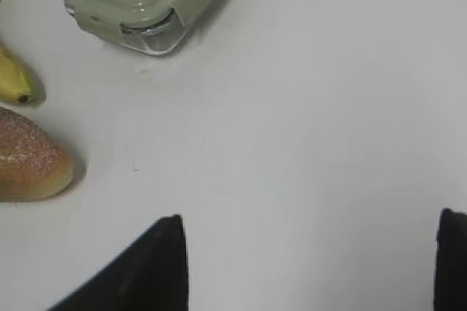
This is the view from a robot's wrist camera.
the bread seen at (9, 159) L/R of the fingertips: Left
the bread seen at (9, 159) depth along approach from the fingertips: 22.5 cm
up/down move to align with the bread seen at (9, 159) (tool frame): Down 8.7 cm
